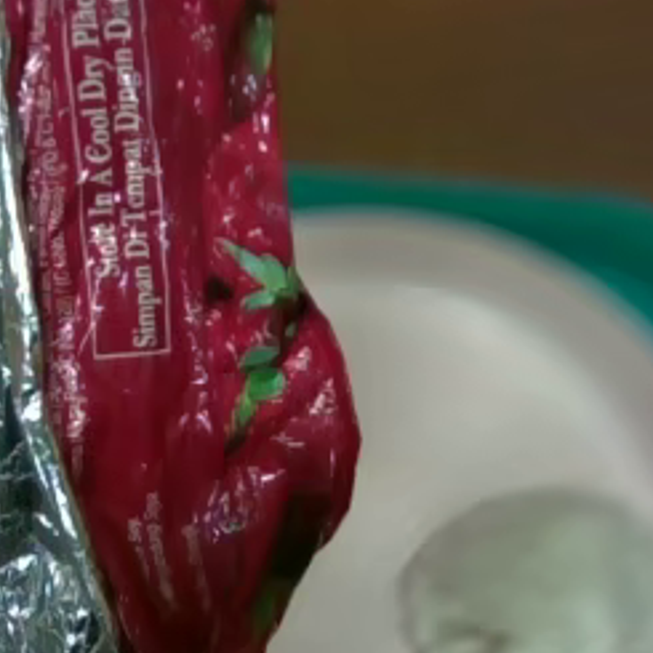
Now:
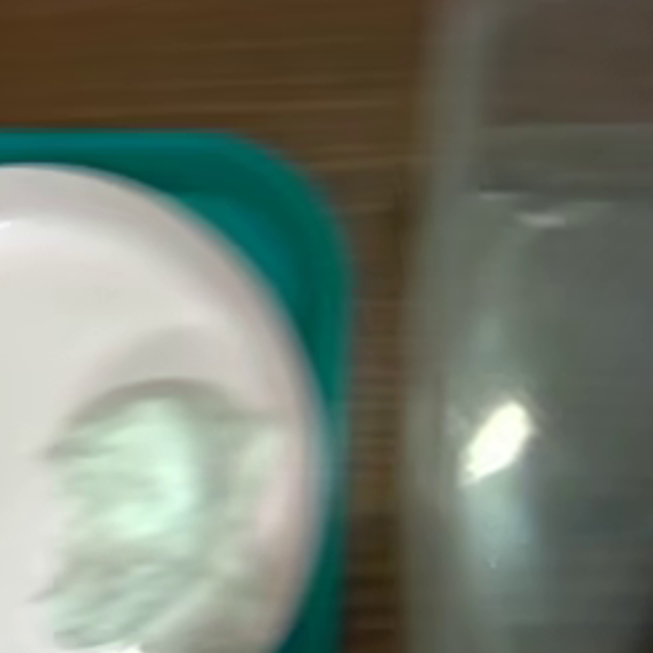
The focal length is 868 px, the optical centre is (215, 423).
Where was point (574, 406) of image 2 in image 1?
out of view
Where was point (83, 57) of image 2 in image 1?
[446, 106]
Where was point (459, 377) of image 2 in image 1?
out of view
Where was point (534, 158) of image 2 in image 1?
out of view
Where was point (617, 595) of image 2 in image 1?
out of view
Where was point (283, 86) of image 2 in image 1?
out of view
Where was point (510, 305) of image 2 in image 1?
out of view
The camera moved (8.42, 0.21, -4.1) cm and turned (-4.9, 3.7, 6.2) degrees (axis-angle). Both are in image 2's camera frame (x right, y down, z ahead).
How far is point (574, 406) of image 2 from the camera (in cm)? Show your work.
Same point in image 1: out of view, so can't triangulate
Estimated depth ≈ 24.5 cm
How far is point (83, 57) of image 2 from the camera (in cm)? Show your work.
Same point in image 1: (446, 106)
Lens distortion: small
With the camera's turn undone = (446, 106) rotated by (4.9, -3.7, -6.2) degrees = (354, 3)
Parallax in x = 354 - 83 = 271 px
Pixels from centre = 354 - 215 = 139 px
Depth = (focal length · move right - pixels from centre · move ahead) / parallax = (868 · 8.42 - 139 · (-4.1)) / 271 = (7308.56 - (-569.9)) / 271 = 7878.46 / 271 = 29.1 cm
